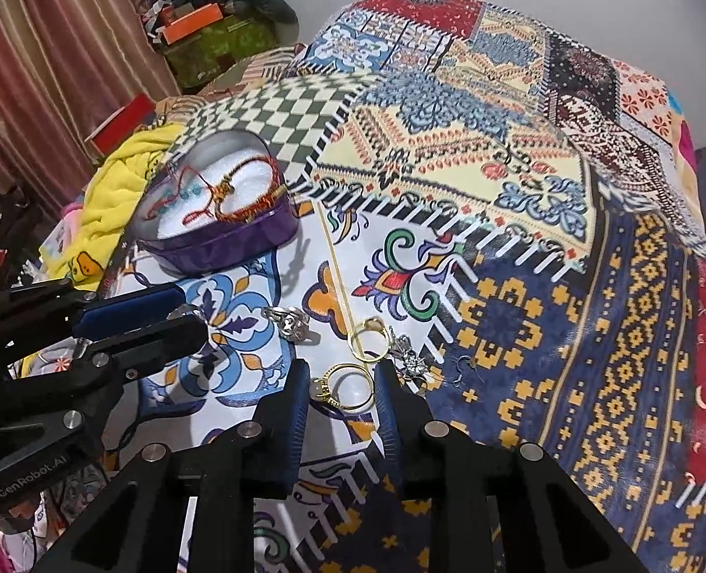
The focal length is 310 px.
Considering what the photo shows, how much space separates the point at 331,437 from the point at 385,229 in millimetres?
103

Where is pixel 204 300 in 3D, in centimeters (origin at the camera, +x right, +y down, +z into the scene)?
(-8.0, 0.7, 15.7)

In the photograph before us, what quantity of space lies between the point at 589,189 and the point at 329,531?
21.7cm

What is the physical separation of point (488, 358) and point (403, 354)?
0.038 meters

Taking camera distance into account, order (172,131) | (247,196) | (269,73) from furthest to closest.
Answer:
(269,73), (172,131), (247,196)

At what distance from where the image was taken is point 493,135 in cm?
16.4

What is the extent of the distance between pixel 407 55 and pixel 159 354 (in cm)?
53.6

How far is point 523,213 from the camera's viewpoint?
0.440 ft

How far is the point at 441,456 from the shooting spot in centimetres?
6.8

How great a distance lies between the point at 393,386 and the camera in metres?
0.098

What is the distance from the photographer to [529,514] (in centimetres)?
4.5

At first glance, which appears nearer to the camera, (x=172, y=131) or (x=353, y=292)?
(x=353, y=292)

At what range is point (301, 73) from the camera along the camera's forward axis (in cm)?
39.5

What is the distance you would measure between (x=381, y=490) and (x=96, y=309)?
0.459 feet

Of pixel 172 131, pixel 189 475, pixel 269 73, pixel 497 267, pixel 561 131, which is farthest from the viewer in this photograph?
pixel 269 73

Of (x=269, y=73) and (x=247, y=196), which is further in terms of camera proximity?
(x=269, y=73)

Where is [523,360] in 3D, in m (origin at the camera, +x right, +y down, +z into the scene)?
(0.077, 0.033, 0.124)

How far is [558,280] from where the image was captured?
0.407 ft

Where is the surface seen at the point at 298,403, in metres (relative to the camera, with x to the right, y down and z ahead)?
(-0.016, 0.036, 0.091)

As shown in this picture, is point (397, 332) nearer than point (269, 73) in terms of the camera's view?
Yes

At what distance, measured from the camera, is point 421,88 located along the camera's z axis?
0.655 ft

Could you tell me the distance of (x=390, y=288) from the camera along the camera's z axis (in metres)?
0.151

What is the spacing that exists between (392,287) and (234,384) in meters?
0.087
